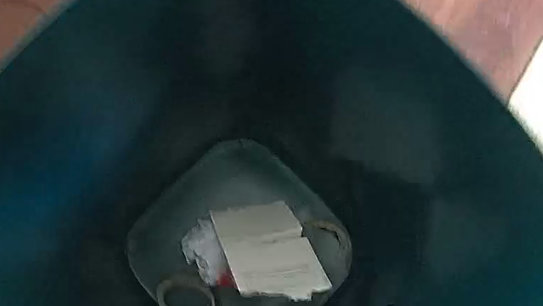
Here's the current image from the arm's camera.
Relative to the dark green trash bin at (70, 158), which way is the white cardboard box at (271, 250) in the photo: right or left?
Right.
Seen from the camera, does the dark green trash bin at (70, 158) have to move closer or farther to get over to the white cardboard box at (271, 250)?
Farther.
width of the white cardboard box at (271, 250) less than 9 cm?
Yep.
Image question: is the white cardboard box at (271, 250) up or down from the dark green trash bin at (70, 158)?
Down.
